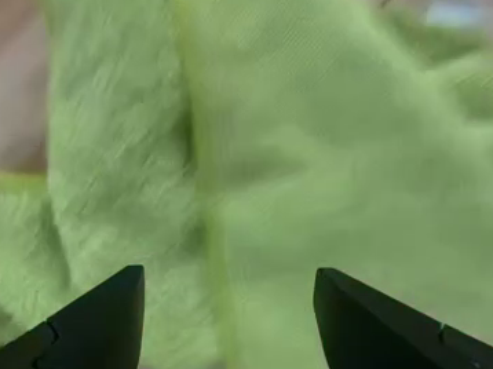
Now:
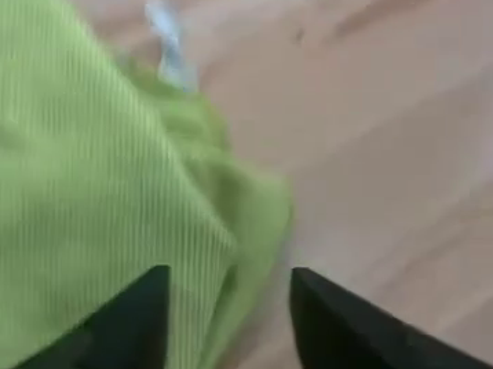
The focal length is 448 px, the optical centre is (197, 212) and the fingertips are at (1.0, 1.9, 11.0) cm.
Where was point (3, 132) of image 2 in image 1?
[281, 155]
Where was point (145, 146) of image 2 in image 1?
[435, 143]
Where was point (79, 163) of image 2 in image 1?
[364, 173]
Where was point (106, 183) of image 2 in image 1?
[395, 191]
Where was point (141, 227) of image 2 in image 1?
[437, 233]
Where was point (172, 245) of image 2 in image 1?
[473, 247]
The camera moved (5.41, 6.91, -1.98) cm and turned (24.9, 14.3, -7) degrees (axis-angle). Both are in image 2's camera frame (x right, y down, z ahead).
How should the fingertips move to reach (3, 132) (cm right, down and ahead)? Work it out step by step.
Match in image 1: (281, 155)
Lens distortion: small
With the camera's turn undone = (281, 155) rotated by (-24.9, -14.3, 7) degrees = (162, 359)
Parallax in y = 359 - 132 = 227 px
Pixels from centre = 359 - 212 = 147 px
Depth = (focal length × move down - pixels from centre × move ahead) / parallax = (448 × 6.91 - 147 × (-1.98)) / 227 = (3095.68 - (-291.06)) / 227 = 3386.74 / 227 = 14.9 cm
Right of the camera = (x - centre x) × depth / focal length = (3 - 197) × 14.9 / 448 = -6.5 cm
Down from the camera = (y - centre y) × depth / focal length = (132 - 212) × 14.9 / 448 = -2.7 cm
From the fingertips = (right, down, depth) - fingertips = (-6.5, -2.7, 14.9) - (1.0, 1.9, 11.0) = (-7.5, -4.6, 3.9) cm
Between the fingers? no
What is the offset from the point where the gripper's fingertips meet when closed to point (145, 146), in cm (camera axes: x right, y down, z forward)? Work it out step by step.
Match in image 1: (435, 143)
Lens distortion: small
With the camera's turn undone = (435, 143) rotated by (-24.9, -14.3, 7) degrees = (306, 361)
Parallax in y = 361 - 146 = 215 px
Pixels from centre = 361 - 212 = 149 px
Depth = (focal length × move down - pixels from centre × move ahead) / parallax = (448 × 6.91 - 149 × (-1.98)) / 215 = (3095.68 - (-295.02)) / 215 = 3390.7 / 215 = 15.8 cm
Right of the camera = (x - centre x) × depth / focal length = (145 - 197) × 15.8 / 448 = -1.8 cm
Down from the camera = (y - centre y) × depth / focal length = (146 - 212) × 15.8 / 448 = -2.3 cm
From the fingertips = (right, down, depth) - fingertips = (-1.8, -2.3, 15.8) - (1.0, 1.9, 11.0) = (-2.8, -4.2, 4.8) cm
Between the fingers? no
